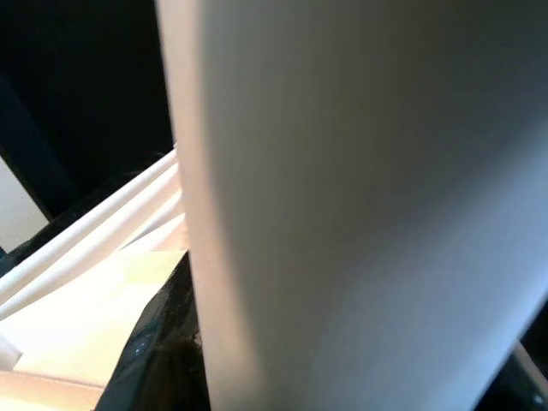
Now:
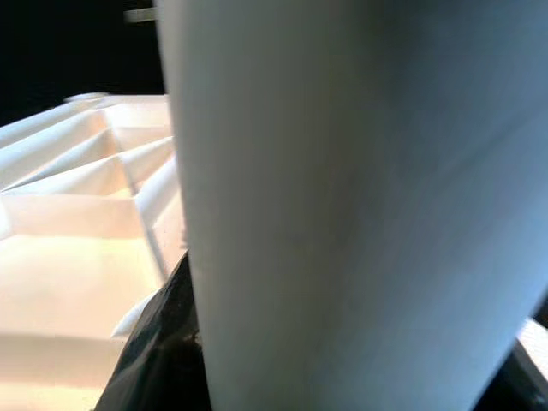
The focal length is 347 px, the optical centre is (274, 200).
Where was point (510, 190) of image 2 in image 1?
out of view
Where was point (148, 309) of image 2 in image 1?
on the gripper
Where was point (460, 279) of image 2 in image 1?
out of view
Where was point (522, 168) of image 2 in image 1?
out of view
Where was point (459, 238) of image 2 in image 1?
out of view
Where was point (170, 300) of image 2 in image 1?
on the gripper
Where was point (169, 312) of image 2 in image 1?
on the gripper
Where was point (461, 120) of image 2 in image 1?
out of view
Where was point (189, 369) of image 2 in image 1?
on the gripper
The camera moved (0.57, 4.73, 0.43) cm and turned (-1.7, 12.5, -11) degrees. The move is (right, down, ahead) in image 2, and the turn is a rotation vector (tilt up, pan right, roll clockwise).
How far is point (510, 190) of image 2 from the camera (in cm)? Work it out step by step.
Match in image 1: out of view, so can't triangulate
Estimated depth ≈ 5.5 cm
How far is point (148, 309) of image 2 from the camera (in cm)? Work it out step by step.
Match in image 1: it moves with the camera, so can't triangulate
Estimated depth ≈ 6.9 cm
